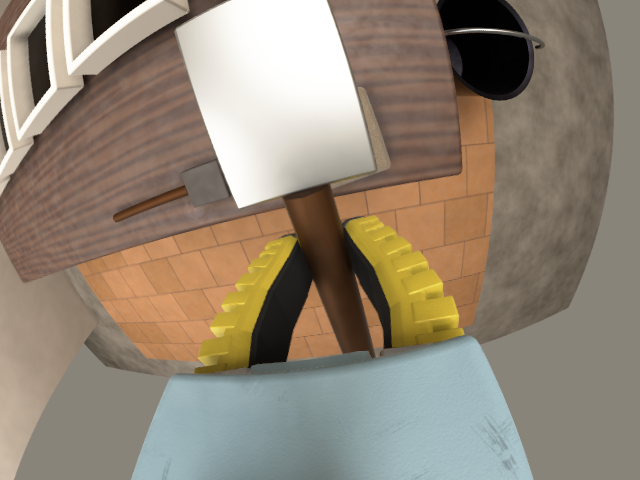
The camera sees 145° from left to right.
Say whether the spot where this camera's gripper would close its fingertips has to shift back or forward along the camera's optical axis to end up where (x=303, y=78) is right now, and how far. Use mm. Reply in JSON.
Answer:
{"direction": "back", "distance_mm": 51}

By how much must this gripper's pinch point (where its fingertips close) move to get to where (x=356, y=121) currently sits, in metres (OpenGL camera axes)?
(0.011, 0.056, 0.043)

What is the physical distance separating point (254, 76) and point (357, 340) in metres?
0.158

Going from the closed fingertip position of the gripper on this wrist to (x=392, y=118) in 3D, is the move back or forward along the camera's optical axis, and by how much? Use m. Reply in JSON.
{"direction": "forward", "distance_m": 0.273}

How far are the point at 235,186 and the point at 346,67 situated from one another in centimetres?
7.3

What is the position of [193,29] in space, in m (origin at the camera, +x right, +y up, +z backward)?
(-0.057, 0.094, -0.075)

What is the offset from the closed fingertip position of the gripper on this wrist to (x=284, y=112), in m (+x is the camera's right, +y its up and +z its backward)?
(-0.019, 0.060, 0.044)

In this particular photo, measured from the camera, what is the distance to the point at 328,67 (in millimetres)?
87

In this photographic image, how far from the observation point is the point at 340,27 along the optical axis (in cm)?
33.1

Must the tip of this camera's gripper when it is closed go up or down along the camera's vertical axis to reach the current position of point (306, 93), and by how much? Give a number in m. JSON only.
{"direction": "up", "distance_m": 0.067}

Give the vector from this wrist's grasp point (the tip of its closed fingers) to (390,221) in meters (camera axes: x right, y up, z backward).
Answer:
(0.386, 0.109, -1.222)

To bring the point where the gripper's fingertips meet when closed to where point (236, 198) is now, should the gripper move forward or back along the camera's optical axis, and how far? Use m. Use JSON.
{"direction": "back", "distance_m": 0.024}

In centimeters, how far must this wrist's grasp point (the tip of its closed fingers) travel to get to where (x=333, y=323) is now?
4.5

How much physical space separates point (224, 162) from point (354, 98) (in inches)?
2.54

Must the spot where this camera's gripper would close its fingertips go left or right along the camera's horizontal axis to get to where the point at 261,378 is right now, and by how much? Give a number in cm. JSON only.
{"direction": "left", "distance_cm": 1.7}

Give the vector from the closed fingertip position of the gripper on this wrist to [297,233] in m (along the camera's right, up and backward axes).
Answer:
(-0.015, 0.010, 0.020)

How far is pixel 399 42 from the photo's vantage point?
340mm

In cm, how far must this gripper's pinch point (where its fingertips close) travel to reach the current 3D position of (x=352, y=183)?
36.2

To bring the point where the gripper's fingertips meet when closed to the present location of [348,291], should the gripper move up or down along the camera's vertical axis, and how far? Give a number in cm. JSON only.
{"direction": "down", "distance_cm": 2.1}

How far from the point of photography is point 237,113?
3.80 inches
